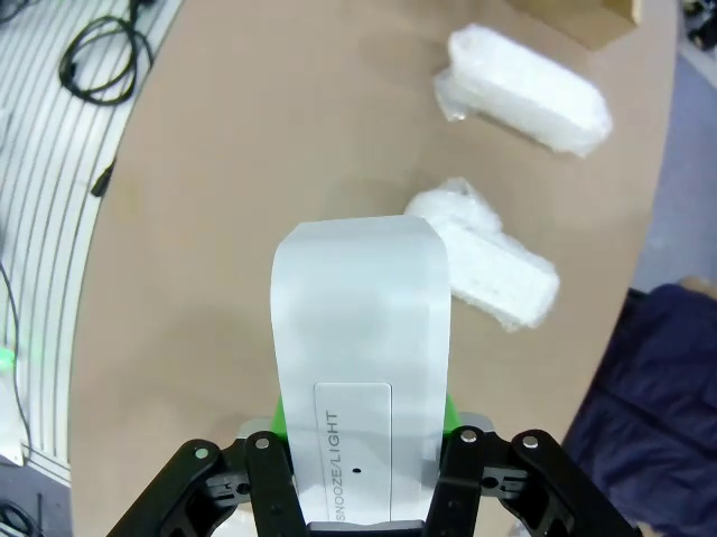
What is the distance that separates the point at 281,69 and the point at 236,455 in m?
0.36

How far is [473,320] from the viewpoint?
0.42 m

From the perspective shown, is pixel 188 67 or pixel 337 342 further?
pixel 188 67

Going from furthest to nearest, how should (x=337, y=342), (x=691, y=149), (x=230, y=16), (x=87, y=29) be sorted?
1. (x=691, y=149)
2. (x=87, y=29)
3. (x=230, y=16)
4. (x=337, y=342)

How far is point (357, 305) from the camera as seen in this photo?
3.71 inches

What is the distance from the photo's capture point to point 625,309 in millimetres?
502

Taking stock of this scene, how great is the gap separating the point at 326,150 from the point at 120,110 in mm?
334

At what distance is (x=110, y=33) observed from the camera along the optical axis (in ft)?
1.41

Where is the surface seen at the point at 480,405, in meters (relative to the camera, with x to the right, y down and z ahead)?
(0.137, 0.145, 0.432)

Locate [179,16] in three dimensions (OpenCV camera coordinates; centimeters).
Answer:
(-19.0, -27.7, 34.1)

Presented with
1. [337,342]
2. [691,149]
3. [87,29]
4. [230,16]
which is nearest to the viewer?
[337,342]

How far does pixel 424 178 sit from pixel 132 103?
0.41 metres

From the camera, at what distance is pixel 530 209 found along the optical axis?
0.41m

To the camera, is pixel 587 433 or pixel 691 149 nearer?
pixel 587 433

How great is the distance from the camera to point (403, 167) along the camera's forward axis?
0.39 metres

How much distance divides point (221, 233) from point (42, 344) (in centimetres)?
41.7

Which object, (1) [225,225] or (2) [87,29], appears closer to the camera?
(1) [225,225]

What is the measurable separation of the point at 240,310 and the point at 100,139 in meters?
0.34

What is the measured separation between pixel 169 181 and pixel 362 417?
35.1cm

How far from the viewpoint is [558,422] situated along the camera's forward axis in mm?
448

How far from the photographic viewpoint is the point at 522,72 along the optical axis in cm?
30.6

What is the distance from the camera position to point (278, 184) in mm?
379

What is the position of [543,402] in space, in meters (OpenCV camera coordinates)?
(0.222, 0.150, 0.440)
